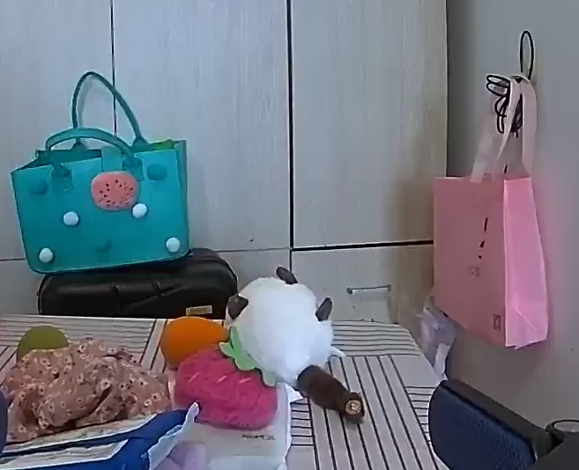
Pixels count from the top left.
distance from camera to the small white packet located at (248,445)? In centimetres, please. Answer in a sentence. It's about 34.3 cm away.
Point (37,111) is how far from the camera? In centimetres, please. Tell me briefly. Estimated at 116.6 cm.
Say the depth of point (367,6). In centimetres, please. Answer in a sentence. I'd say 124.9 cm.
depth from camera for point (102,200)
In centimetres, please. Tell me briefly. 104.2 cm, roughly.
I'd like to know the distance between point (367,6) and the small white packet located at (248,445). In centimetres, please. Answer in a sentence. They're about 108.4 cm apart.
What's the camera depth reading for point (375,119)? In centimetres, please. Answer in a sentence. The depth is 130.6 cm.
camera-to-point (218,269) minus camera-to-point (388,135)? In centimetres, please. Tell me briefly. Around -18.6 cm, I think.
